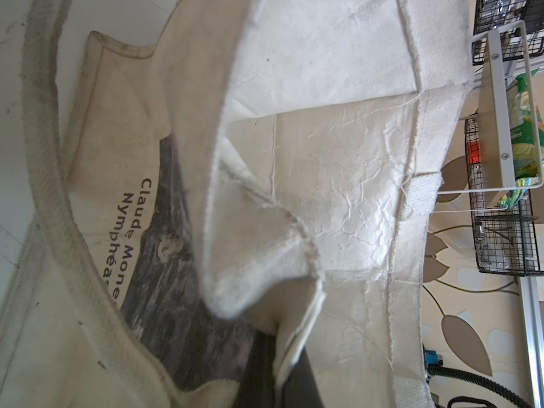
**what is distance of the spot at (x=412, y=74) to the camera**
16.5 centimetres

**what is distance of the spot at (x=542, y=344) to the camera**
56.5 centimetres

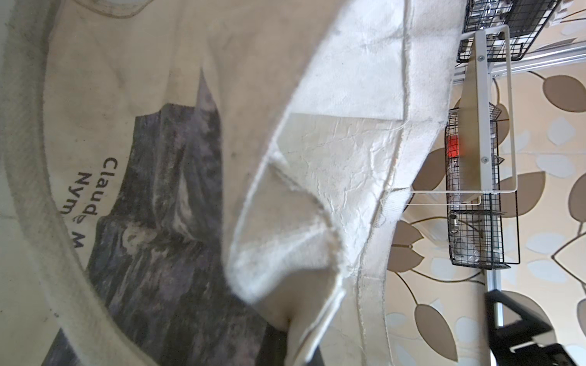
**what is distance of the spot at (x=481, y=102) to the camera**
35.1 centimetres

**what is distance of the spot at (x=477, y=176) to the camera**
35.3 centimetres

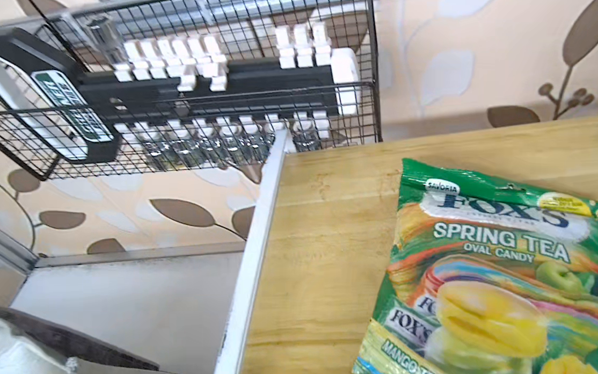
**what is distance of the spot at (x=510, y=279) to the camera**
16.8 centimetres

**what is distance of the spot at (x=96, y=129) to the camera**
38.2 centimetres

